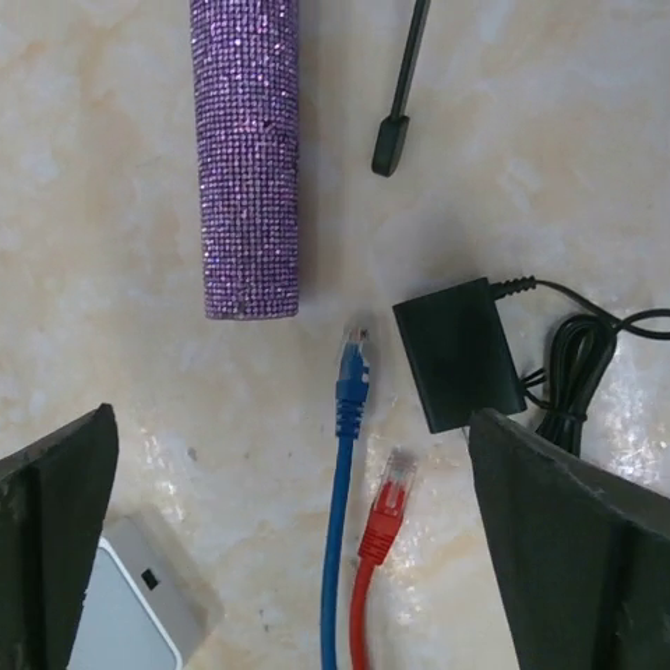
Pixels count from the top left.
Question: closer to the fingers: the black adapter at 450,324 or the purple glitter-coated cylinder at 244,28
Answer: the black adapter

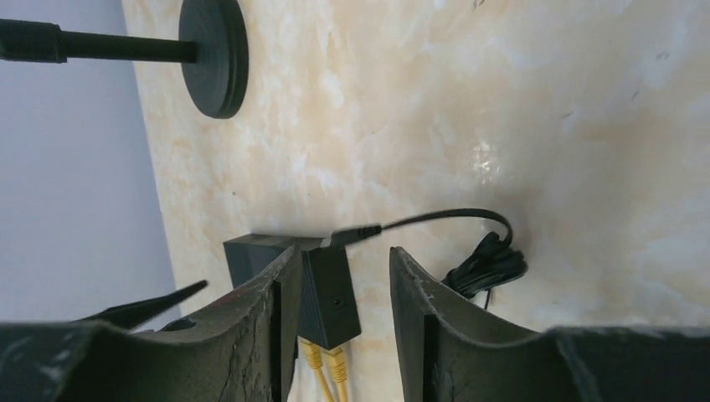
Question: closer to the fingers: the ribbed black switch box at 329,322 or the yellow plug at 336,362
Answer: the ribbed black switch box

